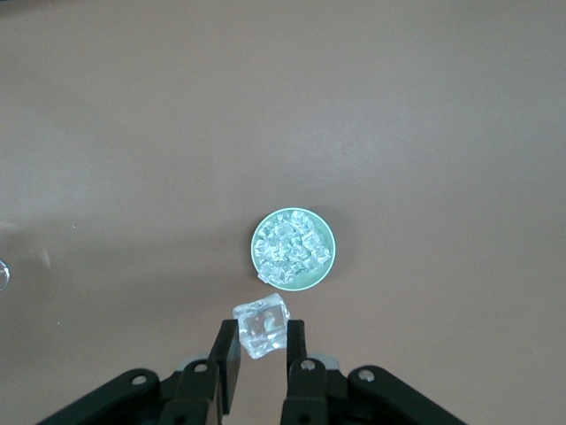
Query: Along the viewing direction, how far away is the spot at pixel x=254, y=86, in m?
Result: 0.574 m
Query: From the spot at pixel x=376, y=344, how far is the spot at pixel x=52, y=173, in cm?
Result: 65.0 cm
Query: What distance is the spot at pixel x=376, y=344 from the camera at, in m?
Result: 0.610 m
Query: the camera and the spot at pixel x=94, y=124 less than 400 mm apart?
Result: no
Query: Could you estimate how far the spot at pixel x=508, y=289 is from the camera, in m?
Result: 0.595 m
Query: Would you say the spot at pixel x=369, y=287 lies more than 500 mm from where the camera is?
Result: yes
